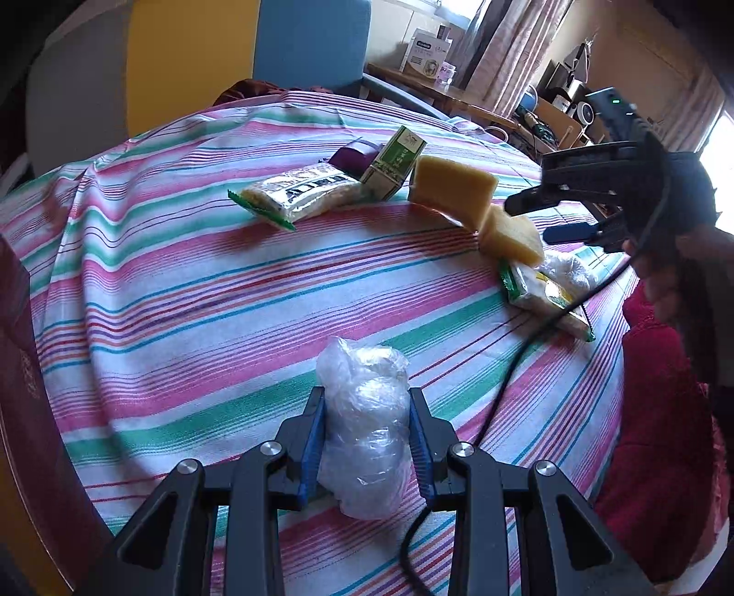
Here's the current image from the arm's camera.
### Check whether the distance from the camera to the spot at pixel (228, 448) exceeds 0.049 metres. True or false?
true

